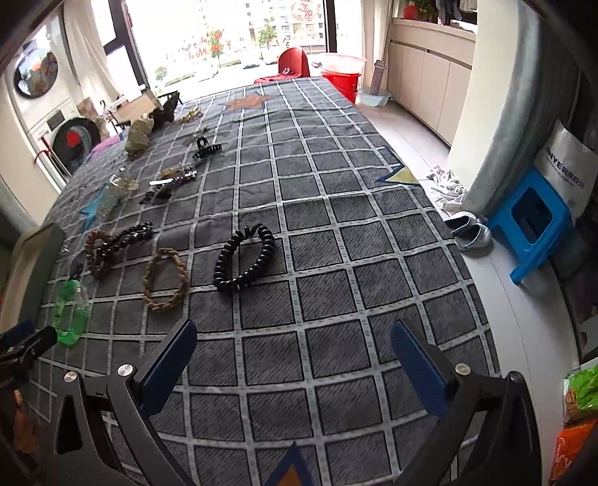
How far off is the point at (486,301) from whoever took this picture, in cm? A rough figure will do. around 65 cm
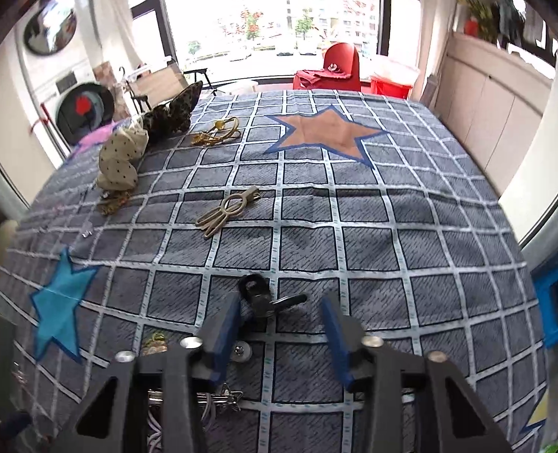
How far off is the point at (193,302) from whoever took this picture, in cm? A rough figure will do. around 13 cm
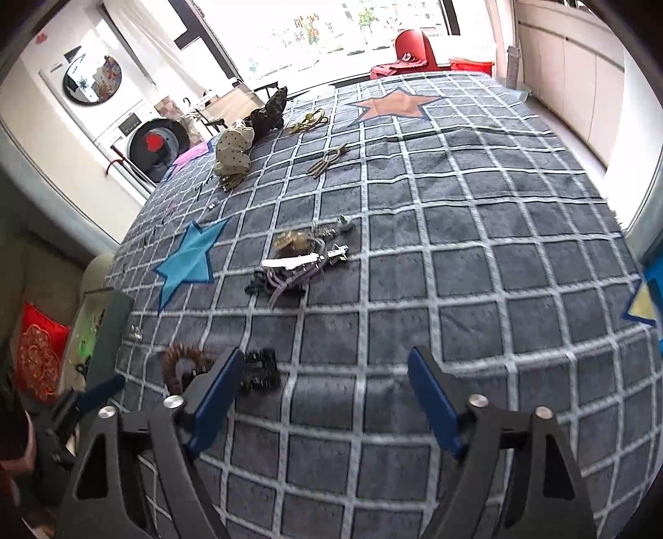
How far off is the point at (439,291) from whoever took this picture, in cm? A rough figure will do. around 14 cm
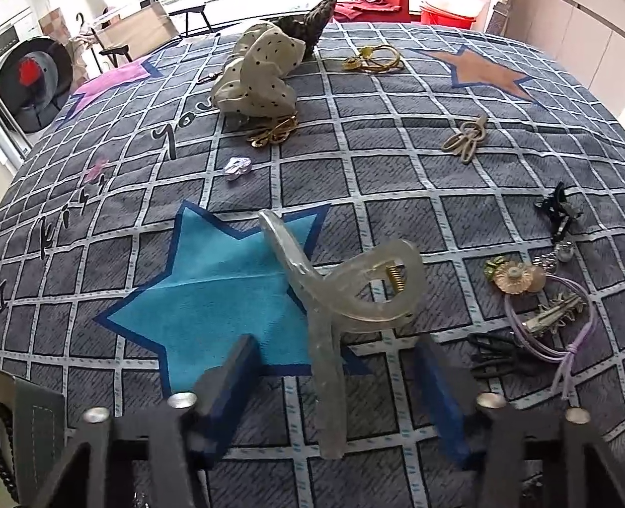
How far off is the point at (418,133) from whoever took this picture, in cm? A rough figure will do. around 19 cm
